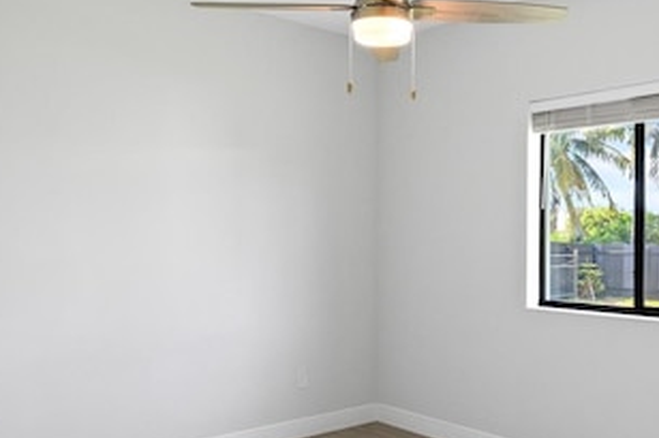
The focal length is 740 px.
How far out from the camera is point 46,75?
3.94 meters

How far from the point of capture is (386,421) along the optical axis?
5017mm

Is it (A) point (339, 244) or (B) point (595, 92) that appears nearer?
(B) point (595, 92)

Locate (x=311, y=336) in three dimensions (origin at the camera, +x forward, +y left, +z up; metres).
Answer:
(4.84, 0.10, -0.76)

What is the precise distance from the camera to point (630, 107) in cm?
355

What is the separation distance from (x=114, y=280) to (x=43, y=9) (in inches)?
54.2

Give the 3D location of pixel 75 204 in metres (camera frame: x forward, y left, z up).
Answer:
(4.01, 1.25, 0.07)

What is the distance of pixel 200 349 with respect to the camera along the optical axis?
4388mm

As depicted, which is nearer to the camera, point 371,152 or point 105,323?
point 105,323

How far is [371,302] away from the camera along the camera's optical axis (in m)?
5.13

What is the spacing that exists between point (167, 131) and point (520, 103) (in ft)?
6.43

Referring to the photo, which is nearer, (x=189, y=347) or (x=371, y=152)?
(x=189, y=347)

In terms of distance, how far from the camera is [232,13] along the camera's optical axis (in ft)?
14.9

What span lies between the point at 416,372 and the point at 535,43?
219 cm

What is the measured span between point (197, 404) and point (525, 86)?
102 inches

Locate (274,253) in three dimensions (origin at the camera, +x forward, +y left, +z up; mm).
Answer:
(4699, 320, -215)

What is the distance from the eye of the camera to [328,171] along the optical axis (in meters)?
4.95

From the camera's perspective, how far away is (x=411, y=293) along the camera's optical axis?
15.9 feet

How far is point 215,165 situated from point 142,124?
46 cm

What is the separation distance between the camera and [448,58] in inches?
181

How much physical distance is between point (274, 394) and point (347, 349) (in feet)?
1.98
